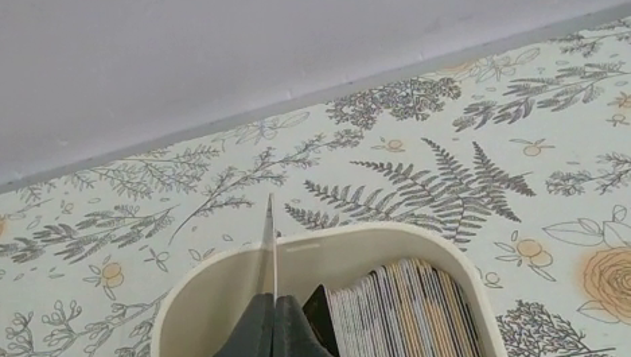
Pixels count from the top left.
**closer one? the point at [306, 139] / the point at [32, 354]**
the point at [32, 354]

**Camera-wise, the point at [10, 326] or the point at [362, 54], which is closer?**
the point at [10, 326]

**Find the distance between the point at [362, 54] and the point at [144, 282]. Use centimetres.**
20.1 cm

